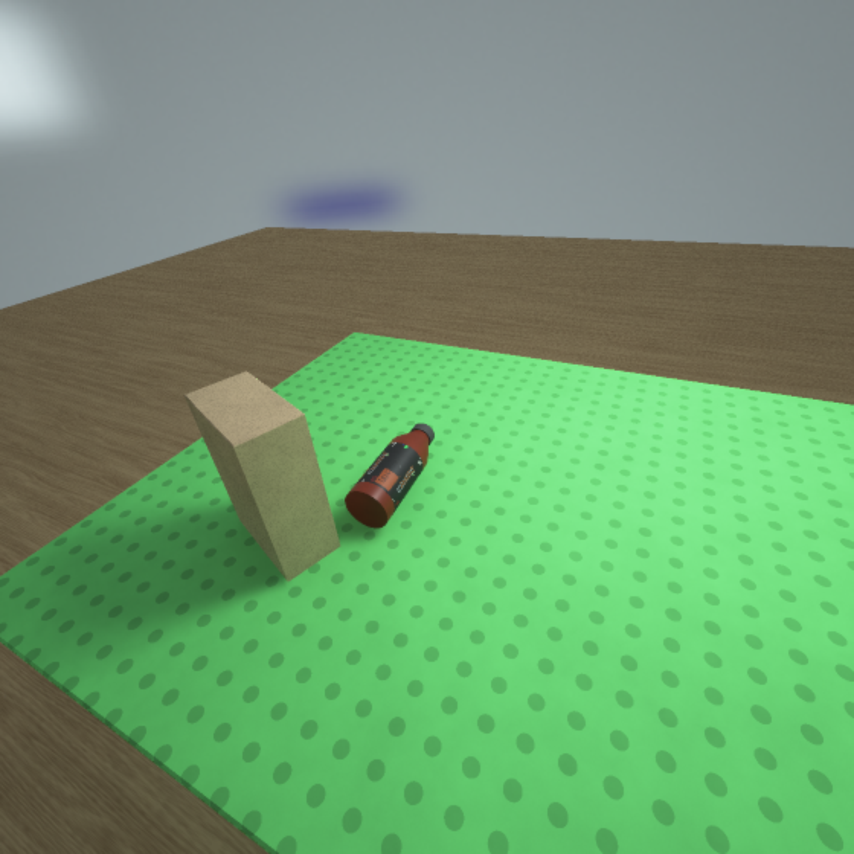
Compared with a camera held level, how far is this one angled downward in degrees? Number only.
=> 35
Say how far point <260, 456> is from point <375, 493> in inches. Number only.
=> 5.2
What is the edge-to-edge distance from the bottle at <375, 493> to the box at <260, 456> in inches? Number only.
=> 1.0
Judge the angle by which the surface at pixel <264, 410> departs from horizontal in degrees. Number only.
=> 0
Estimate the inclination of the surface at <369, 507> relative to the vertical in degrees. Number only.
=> 1
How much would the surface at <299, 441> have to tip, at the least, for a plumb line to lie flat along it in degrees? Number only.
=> 0
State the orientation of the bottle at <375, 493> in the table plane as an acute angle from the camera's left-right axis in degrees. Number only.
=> 66
